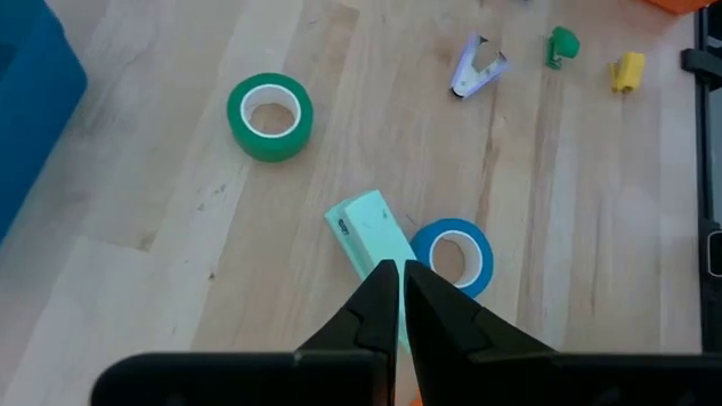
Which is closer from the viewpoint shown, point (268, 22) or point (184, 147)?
point (184, 147)

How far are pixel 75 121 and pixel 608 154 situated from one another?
1.485 ft

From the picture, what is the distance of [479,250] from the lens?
275 mm

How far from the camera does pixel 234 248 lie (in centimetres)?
26.5

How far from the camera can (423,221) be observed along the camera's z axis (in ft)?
0.980

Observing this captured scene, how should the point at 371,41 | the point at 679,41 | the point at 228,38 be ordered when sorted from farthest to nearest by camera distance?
the point at 679,41
the point at 371,41
the point at 228,38

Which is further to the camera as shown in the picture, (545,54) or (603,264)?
(545,54)

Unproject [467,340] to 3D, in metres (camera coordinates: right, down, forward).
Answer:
(0.018, 0.023, 0.061)

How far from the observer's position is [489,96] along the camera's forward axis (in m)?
0.341

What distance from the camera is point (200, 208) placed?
0.268 m

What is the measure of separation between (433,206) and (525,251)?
0.088 metres

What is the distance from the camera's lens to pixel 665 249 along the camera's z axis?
339mm

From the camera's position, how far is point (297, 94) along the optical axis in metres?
0.278

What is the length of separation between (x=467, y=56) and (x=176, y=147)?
0.253 metres

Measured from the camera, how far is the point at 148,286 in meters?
0.248

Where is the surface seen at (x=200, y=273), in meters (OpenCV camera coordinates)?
(-0.112, 0.049, 0.257)

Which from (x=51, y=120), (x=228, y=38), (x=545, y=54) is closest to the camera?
(x=51, y=120)

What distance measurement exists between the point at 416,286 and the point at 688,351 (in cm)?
37.6

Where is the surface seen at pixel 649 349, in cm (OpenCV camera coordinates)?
(24.9, 12.7, 31.1)

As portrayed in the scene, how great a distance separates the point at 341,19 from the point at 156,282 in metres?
0.261

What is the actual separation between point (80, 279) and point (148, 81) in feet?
0.495

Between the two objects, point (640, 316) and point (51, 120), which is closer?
point (51, 120)

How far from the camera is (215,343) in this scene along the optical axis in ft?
0.814
